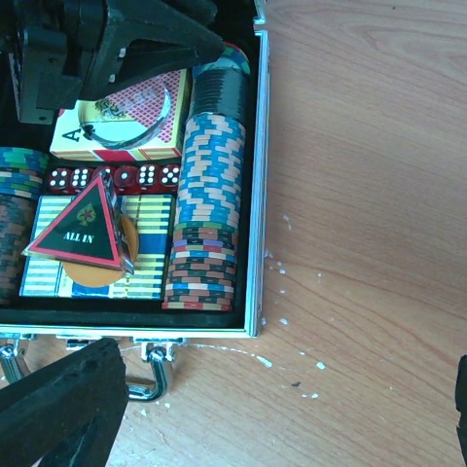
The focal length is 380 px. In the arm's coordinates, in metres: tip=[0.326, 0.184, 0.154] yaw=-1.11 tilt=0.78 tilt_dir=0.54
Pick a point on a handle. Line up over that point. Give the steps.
Handle: at (9, 352)
Going straight down, the gripper lands at: (316, 353)
Error right in the image ≈ -0.180 m
Error up in the image ≈ 0.001 m
Image right, in the arm's axes = (cos(yaw), sin(yaw)) = (cos(-1.11), sin(-1.11)) = (0.445, -0.896)
Image up, in the arm's axes = (-sin(yaw), cos(yaw)) = (0.896, 0.445)
Move = error right · image right + error up · image up = -0.180 · (0.445, -0.896) + 0.001 · (0.896, 0.445) = (-0.079, 0.162) m
Goal = tip + move = (0.326, 0.184) + (-0.079, 0.162) = (0.247, 0.346) m
Distance to move = √((-0.079)² + 0.162²) = 0.180 m
Lined up before moving (within 0.02 m)? 0.180 ≥ 0.02, so no
